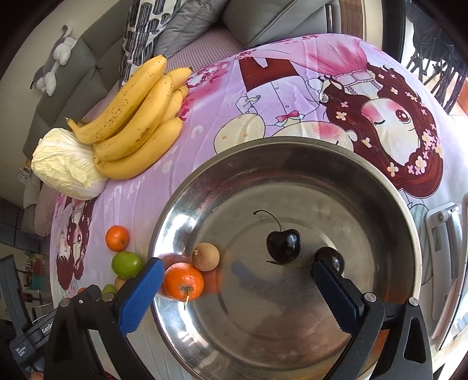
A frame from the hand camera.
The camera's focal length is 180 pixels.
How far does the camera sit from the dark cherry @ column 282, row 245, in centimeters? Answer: Around 12.5 centimeters
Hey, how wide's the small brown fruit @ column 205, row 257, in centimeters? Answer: Around 2.4 centimeters
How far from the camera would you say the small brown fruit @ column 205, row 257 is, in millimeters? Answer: Around 144 millimeters
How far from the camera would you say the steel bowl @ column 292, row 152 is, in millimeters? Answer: Around 135 millimeters
